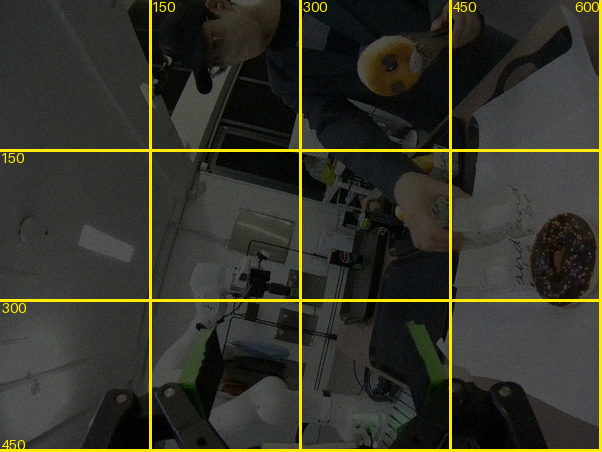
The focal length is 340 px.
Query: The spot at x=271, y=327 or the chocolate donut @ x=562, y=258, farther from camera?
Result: spot at x=271, y=327
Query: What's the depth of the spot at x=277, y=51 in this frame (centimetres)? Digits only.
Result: 67
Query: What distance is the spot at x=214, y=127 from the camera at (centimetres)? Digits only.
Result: 386
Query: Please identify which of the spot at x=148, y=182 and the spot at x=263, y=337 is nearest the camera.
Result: spot at x=148, y=182
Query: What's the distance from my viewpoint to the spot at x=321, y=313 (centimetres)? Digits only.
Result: 386
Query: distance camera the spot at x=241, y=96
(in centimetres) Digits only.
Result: 393
